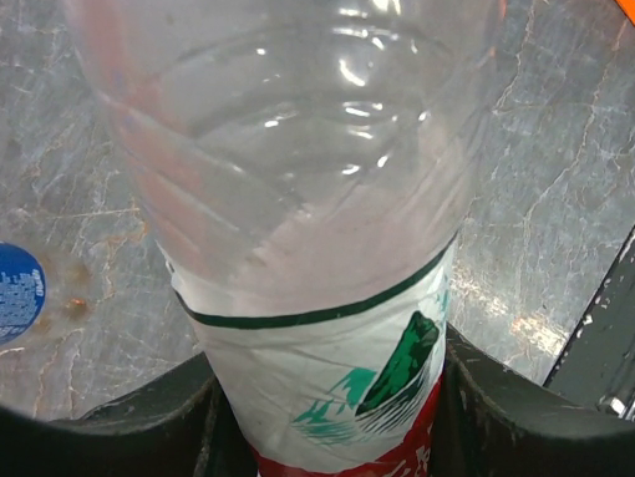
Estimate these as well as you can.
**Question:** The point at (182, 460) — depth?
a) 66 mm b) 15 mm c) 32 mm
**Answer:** a

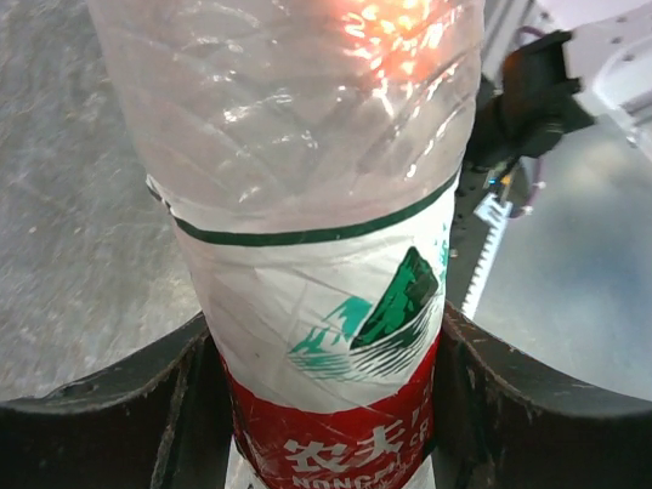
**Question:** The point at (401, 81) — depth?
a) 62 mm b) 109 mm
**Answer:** a

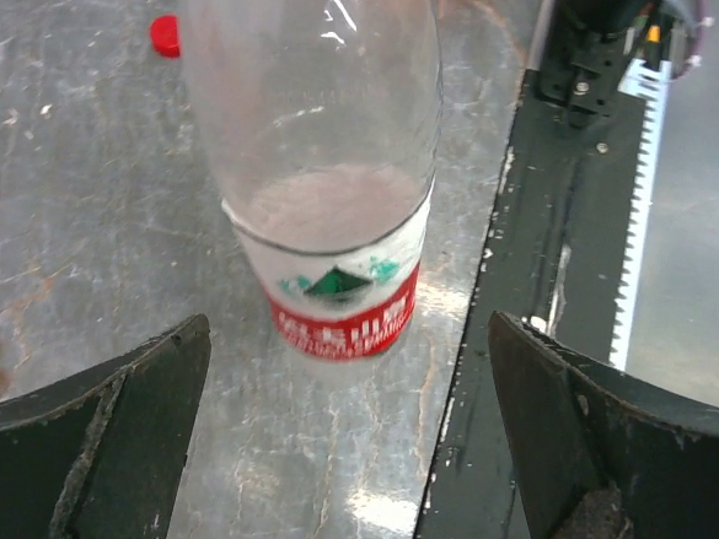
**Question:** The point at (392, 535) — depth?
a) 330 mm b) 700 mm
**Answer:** a

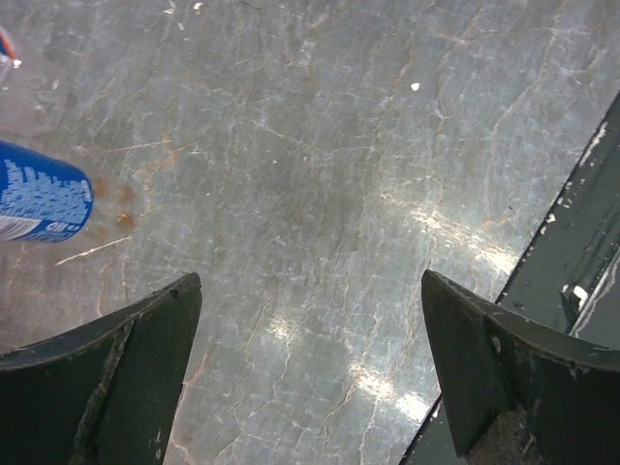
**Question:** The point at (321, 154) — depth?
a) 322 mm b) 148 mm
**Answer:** a

